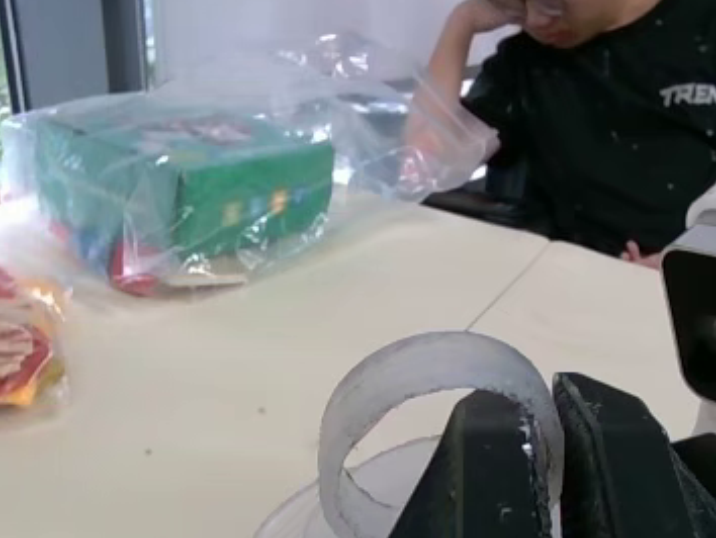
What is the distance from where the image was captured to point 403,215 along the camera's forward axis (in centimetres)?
68.7

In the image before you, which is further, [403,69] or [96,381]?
[403,69]

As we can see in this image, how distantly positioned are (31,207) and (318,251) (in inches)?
7.56

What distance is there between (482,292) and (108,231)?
0.817 feet

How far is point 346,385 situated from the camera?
0.100 metres

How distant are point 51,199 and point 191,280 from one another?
0.348 feet

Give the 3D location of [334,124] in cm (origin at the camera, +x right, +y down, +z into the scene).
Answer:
(-1.6, -11.0, 63.1)

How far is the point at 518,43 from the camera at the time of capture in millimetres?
1077

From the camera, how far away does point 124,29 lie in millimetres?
917

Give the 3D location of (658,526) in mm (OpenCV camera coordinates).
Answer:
(25, 21, 62)

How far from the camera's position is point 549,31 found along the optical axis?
101.3 cm

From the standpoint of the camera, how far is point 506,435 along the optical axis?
7.6 centimetres

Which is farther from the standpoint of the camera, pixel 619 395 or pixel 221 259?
pixel 221 259

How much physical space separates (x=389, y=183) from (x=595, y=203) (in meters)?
0.462

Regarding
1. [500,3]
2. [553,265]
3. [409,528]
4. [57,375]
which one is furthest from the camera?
[500,3]

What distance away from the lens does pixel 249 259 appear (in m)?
0.554

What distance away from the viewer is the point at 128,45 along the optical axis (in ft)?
3.019

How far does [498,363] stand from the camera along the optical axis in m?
0.090

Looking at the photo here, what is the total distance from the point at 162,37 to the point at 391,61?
0.362m

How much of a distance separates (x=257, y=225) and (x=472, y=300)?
0.155m

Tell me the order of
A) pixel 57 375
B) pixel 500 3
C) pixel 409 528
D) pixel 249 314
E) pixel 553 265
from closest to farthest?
pixel 409 528, pixel 57 375, pixel 249 314, pixel 553 265, pixel 500 3

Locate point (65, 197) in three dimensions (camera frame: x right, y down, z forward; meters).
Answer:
(-0.181, -0.044, 0.533)

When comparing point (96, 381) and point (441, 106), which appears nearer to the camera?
point (96, 381)
